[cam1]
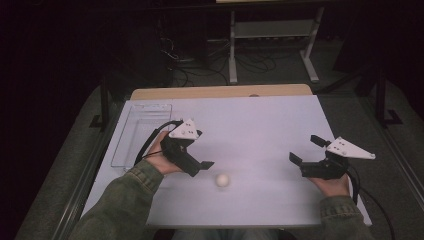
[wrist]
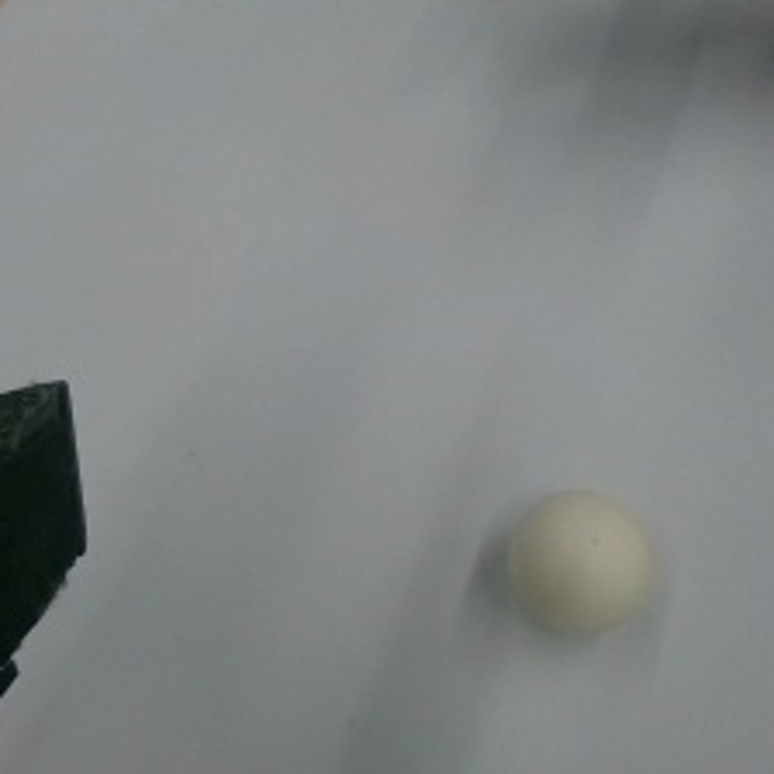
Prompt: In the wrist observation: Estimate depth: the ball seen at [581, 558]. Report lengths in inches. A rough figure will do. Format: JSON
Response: {"result_in": 8}

